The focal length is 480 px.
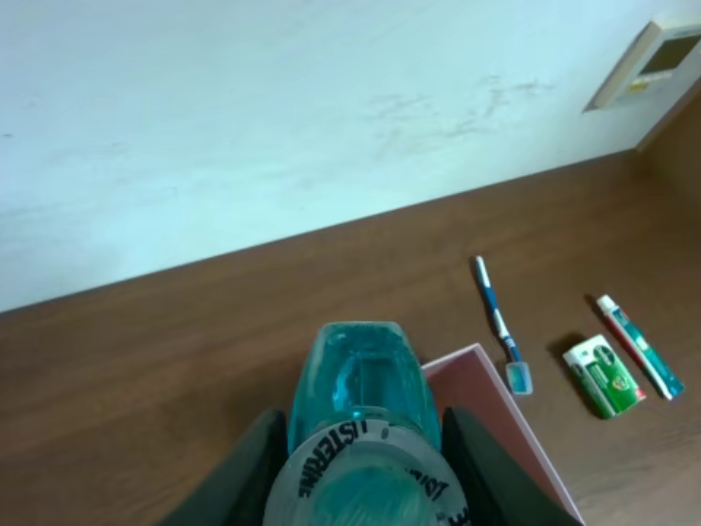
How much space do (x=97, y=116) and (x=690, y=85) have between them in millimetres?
827

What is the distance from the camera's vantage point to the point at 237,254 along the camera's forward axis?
1.931 ft

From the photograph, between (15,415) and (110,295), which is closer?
(15,415)

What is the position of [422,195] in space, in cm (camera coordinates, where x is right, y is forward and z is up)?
(10.3, 66.9, 9.6)

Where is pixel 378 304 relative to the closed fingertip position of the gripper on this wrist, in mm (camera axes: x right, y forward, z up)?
(32, 486, -17)

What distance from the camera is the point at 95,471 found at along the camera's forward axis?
0.444m

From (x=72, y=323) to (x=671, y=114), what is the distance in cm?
92.7

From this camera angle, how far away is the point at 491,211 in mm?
694

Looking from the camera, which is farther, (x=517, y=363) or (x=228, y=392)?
(x=517, y=363)

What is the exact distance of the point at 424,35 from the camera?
1.398 ft

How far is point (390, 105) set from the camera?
0.487m

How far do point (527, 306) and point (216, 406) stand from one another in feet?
1.313

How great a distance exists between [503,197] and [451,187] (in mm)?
91

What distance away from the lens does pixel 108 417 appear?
1.542 feet

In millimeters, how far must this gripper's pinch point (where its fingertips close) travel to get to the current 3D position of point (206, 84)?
355

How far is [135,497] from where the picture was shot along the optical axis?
0.437 m

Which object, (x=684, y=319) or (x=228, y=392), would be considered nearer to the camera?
(x=228, y=392)

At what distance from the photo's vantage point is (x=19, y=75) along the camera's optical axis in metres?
0.318

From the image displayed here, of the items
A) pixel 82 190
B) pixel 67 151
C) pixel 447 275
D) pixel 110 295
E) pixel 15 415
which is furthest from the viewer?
pixel 447 275

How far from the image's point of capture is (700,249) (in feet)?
2.362

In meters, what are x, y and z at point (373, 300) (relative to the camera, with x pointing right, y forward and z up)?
(0.028, 0.583, -0.046)

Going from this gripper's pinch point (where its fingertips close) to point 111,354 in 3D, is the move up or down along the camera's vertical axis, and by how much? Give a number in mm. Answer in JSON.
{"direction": "down", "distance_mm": 61}

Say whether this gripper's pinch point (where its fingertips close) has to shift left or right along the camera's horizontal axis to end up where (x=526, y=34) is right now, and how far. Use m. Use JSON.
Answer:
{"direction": "right", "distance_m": 0.178}

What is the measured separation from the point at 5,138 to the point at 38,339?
238 millimetres

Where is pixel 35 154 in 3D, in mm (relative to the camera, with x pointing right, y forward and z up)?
(-241, 372, 84)

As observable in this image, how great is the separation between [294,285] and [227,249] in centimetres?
9.4

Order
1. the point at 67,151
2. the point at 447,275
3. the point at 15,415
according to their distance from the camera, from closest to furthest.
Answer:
1. the point at 67,151
2. the point at 15,415
3. the point at 447,275
